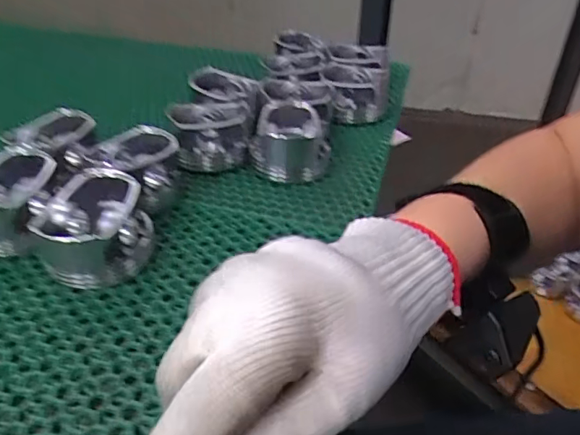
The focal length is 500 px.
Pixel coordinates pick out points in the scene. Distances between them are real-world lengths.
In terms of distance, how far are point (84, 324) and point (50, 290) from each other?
43 mm

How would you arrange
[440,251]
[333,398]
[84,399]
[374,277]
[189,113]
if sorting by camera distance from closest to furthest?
[333,398] < [374,277] < [440,251] < [84,399] < [189,113]

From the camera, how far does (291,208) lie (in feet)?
1.425

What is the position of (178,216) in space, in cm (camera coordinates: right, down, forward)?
(-9.3, -0.1, 41.6)

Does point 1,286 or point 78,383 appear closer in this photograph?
point 78,383

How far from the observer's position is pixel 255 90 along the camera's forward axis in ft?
1.736

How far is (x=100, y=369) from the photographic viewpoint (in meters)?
0.296

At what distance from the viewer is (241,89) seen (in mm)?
541

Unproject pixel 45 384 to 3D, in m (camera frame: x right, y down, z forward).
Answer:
(-0.140, 0.096, 0.286)

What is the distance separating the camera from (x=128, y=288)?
346 mm

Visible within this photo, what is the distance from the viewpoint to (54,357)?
0.986 feet

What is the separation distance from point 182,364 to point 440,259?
120mm

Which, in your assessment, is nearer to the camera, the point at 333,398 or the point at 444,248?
the point at 333,398

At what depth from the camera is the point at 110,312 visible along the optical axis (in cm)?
32.9

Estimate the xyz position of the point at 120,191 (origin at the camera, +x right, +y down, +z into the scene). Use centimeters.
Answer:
(-12.8, -1.9, 37.7)

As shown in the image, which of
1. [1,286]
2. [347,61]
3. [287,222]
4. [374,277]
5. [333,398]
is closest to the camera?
[333,398]

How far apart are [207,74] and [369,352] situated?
1.463 ft

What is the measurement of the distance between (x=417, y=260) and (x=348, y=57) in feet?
1.483

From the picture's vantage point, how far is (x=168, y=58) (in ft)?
2.471

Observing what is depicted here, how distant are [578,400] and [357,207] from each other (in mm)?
604

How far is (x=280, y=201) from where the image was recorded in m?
0.442

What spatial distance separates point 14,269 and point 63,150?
12.3cm

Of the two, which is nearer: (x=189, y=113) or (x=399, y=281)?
(x=399, y=281)
